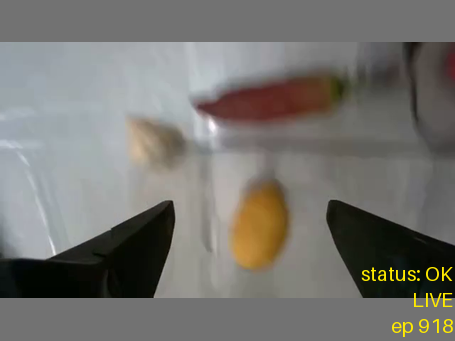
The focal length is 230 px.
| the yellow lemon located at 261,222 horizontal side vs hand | Right. |
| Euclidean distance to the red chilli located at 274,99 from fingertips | 12.4 cm. |
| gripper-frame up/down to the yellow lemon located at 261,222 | 5.9 cm down. |
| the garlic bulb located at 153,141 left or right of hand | Left. |
